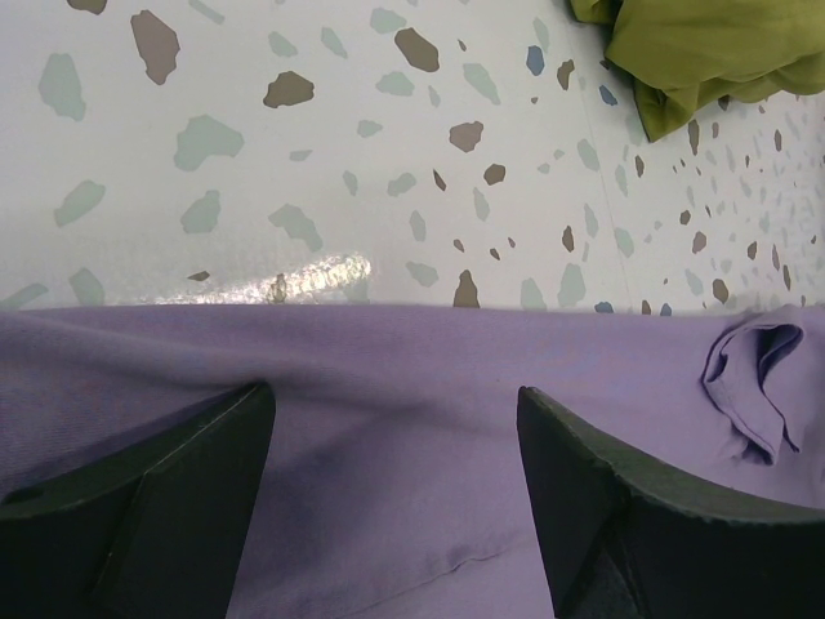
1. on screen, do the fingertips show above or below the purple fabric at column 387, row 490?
above
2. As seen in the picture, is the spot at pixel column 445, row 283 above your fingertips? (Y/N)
Y
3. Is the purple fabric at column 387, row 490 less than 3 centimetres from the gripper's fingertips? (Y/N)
N
